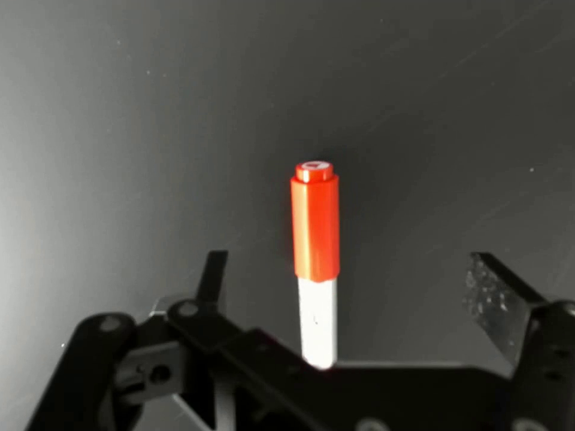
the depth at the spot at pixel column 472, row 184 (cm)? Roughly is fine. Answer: 20 cm.
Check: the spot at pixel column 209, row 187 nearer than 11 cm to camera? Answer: No.
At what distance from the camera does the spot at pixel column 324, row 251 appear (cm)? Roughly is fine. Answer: 18 cm.
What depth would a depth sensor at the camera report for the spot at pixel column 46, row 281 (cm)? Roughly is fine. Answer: 19 cm.
